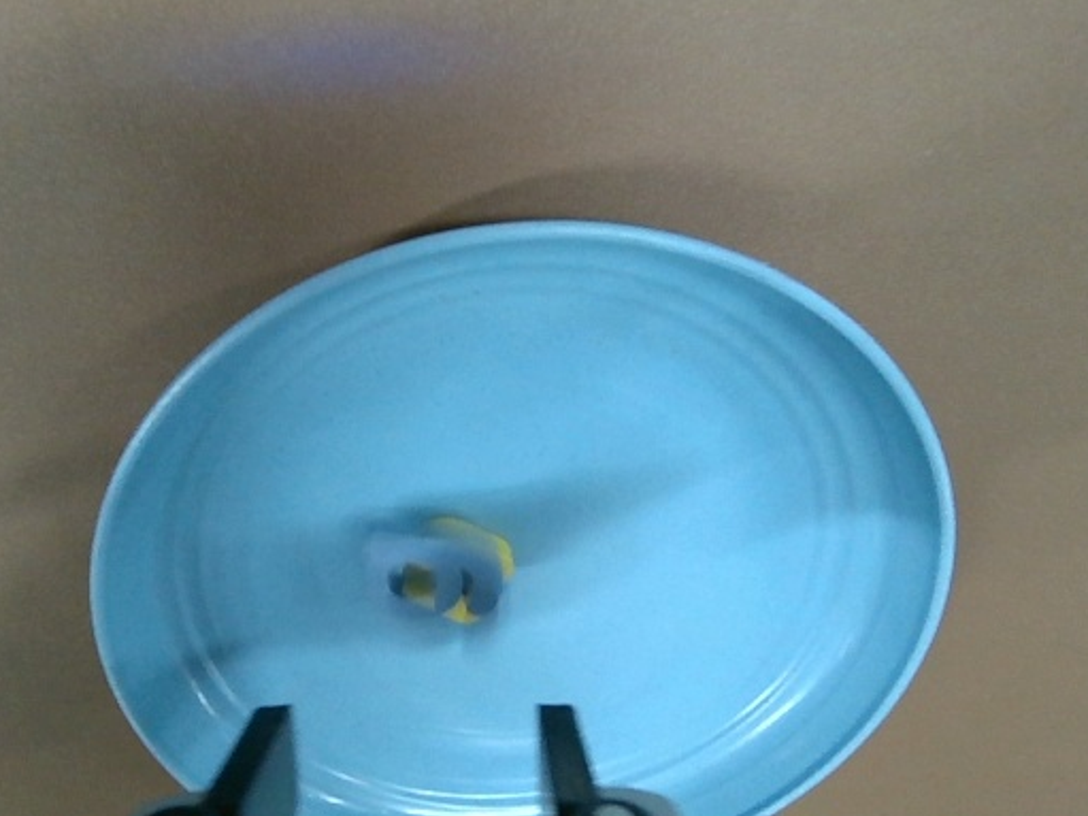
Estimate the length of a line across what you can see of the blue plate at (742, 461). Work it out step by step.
True span ≈ 18.9 cm
Opposite edges: (107, 672), (932, 429)
Span in pixels = √((932 - 107)² + (672 - 429)²) = 860 px
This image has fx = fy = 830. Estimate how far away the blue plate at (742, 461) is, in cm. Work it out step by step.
Depth = focal length · true span / span in pixels = 830 · 18.9 / 860 = 18.2 cm
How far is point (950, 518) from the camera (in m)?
0.179
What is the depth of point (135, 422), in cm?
18.7
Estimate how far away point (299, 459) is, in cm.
18.8
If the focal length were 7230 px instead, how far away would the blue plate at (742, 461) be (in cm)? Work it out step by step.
Depth = focal length · true span / span in pixels = 7230 · 18.9 / 860 = 158.9 cm
